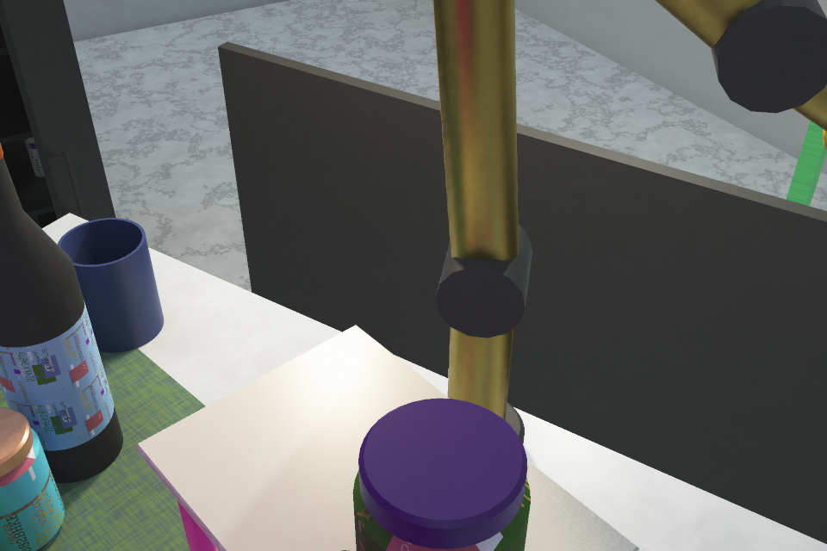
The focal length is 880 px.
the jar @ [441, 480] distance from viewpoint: 0.305 meters
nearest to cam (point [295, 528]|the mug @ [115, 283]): point [295, 528]
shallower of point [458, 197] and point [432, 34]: point [458, 197]
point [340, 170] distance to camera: 1.179 meters
